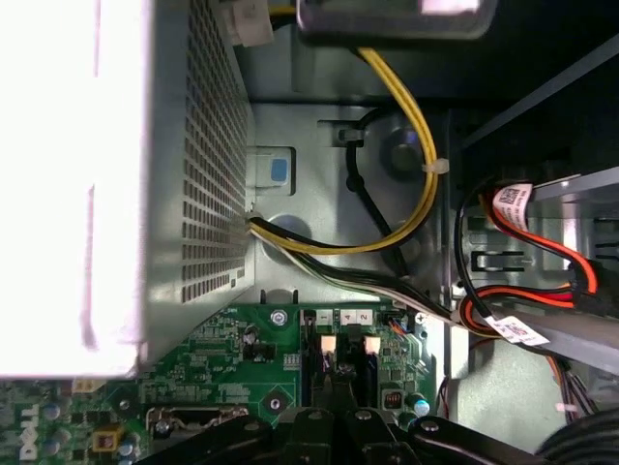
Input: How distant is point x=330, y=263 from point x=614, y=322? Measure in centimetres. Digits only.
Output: 12.1
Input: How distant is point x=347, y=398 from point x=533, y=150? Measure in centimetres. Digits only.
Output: 11.3
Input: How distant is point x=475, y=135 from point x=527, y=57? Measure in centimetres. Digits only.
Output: 4.6
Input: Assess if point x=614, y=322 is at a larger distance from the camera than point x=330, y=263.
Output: no
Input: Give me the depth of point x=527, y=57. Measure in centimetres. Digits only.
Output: 14.8
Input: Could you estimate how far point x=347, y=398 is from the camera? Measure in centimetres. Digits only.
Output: 12.5
